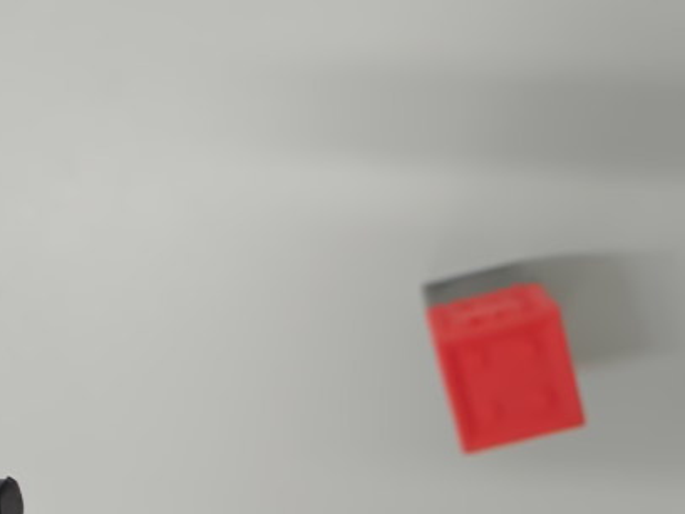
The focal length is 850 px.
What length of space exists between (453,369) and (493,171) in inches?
5.13

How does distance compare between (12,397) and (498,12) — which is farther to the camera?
(12,397)

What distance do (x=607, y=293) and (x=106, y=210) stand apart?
0.885 ft

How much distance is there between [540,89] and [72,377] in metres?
0.292

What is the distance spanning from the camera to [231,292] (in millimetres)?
458

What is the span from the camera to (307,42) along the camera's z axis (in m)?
0.438

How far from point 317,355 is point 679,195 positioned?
21.0cm

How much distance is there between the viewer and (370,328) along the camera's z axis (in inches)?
18.03

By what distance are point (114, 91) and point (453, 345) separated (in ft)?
0.729

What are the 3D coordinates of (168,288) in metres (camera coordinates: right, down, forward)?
(-0.093, 0.017, 0.459)

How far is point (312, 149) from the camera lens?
44.6 centimetres

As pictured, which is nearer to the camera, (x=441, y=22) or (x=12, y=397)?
(x=441, y=22)

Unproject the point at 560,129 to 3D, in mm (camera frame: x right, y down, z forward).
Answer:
(113, -66, 440)

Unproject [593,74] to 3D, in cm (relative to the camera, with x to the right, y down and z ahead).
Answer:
(12.9, -9.4, 43.5)

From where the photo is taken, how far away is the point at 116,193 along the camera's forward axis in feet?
1.485

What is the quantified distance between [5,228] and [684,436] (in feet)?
1.255

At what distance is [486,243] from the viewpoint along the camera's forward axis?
44.9 cm

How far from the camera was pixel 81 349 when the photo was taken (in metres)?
0.464

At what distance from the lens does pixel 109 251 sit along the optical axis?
0.457m

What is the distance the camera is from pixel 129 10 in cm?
43.8
